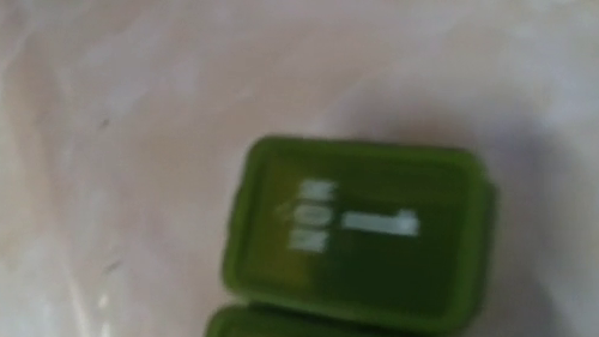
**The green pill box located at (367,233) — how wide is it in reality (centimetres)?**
2.8 centimetres

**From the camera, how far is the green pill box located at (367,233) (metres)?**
0.092 metres

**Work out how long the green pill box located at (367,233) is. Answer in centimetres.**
4.2 centimetres

